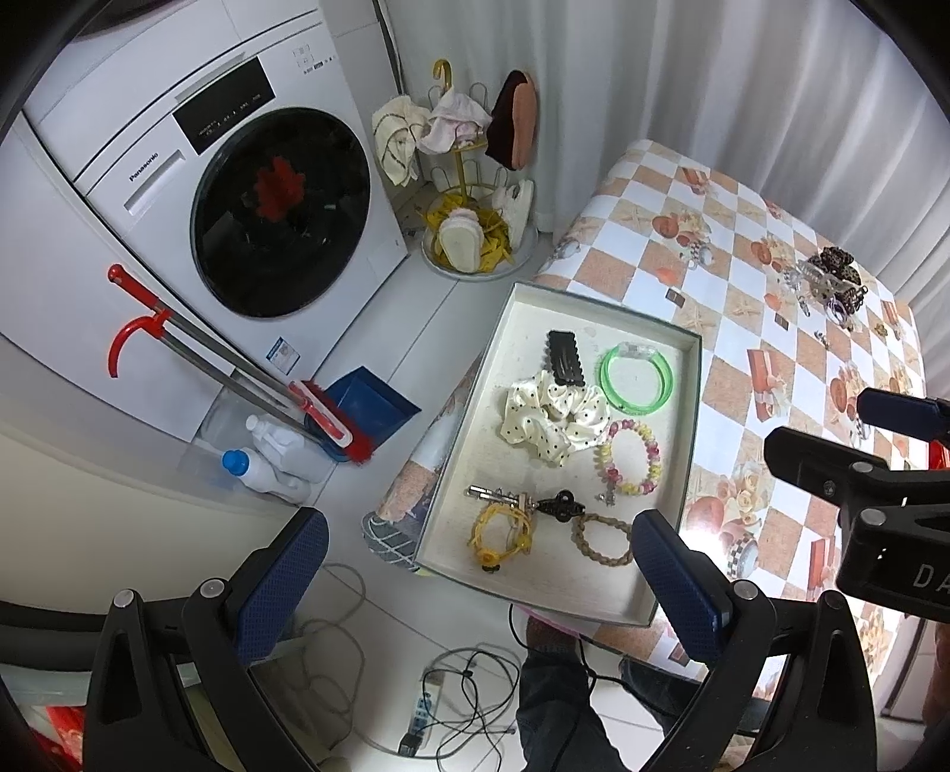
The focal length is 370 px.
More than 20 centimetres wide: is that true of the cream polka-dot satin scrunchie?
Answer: no
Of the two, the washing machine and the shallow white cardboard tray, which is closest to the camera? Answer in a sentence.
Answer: Of the washing machine and the shallow white cardboard tray, the camera is closer to the shallow white cardboard tray.
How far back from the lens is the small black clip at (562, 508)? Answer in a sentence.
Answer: Measured from the camera, the small black clip at (562, 508) is 29.6 centimetres away.
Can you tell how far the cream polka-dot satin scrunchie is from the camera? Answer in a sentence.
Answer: From the lens, the cream polka-dot satin scrunchie is about 31.8 centimetres away.
